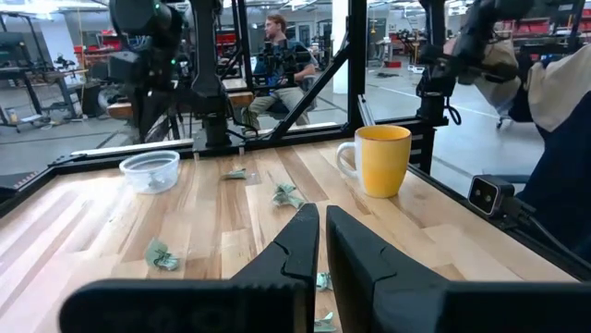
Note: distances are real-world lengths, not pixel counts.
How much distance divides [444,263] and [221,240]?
283 mm

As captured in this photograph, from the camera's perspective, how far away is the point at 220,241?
40.7cm

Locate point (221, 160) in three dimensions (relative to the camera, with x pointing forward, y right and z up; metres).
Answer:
(0.697, -0.179, 0.021)

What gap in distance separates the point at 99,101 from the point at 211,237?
471.1 cm

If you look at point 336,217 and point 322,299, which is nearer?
point 336,217

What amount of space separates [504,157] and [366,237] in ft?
10.39

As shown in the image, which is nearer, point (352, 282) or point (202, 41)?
point (352, 282)

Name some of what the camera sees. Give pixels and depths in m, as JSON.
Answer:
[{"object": "orange cup", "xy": [383, 160], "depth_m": 0.455}]

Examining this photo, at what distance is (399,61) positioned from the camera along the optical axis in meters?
4.27

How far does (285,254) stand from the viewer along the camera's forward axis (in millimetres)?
68

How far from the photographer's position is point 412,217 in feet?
1.41

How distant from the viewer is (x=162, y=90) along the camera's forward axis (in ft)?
1.60

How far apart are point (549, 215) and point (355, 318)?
0.49m

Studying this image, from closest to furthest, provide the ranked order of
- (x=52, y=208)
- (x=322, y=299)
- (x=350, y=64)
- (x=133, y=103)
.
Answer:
(x=322, y=299), (x=133, y=103), (x=52, y=208), (x=350, y=64)

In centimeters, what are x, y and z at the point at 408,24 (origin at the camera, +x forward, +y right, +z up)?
(411.7, 153.6, 200.7)

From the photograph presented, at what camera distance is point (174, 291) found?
35mm

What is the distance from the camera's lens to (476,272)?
12.81 inches

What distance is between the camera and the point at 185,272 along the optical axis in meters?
0.35
